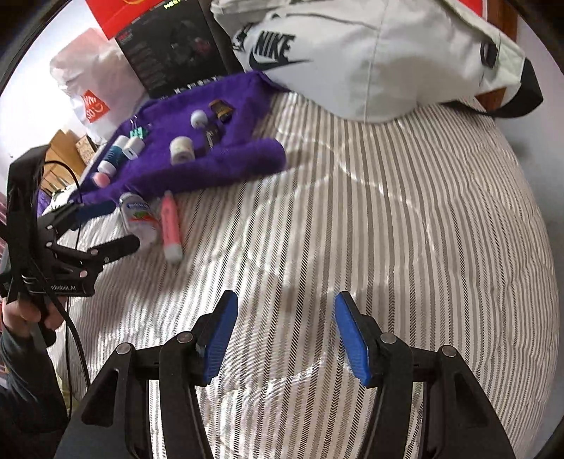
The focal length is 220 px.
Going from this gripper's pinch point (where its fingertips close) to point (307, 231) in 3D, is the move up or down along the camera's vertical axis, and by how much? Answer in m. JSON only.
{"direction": "up", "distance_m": 0.043}

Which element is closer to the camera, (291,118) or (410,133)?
(410,133)

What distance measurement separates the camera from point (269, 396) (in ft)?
0.394

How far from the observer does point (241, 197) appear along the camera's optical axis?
7.67 inches

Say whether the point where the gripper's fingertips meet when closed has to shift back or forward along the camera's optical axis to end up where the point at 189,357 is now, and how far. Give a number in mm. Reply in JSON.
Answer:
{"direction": "back", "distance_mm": 63}

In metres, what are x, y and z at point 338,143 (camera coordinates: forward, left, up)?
(0.203, -0.053, 0.099)

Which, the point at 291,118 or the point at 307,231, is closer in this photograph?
the point at 307,231

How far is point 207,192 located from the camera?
0.680ft

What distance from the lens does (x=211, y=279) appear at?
166 millimetres

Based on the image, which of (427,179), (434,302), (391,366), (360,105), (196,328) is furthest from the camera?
(360,105)

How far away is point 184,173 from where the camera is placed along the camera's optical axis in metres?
0.184

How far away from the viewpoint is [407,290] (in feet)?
0.439

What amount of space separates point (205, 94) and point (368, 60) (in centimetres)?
27.0

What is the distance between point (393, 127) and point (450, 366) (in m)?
0.240

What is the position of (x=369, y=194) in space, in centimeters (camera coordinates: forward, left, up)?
(17.2, -7.0, 3.9)

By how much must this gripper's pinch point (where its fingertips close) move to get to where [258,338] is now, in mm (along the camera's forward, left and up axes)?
(11, 21, -32)

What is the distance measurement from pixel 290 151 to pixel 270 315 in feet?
0.517

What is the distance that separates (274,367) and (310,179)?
155 millimetres

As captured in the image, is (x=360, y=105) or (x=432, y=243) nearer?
(x=432, y=243)

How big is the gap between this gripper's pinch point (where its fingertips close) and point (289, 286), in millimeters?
23

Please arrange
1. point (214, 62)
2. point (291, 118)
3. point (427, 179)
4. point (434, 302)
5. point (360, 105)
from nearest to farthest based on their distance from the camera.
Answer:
point (434, 302), point (427, 179), point (360, 105), point (291, 118), point (214, 62)

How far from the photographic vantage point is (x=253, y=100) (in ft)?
0.728

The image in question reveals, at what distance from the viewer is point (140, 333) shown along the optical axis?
0.155m

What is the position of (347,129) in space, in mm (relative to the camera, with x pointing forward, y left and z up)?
(212, -67, 122)

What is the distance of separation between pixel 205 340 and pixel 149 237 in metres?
0.160

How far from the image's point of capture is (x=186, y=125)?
0.911ft

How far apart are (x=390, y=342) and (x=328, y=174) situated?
0.154 m
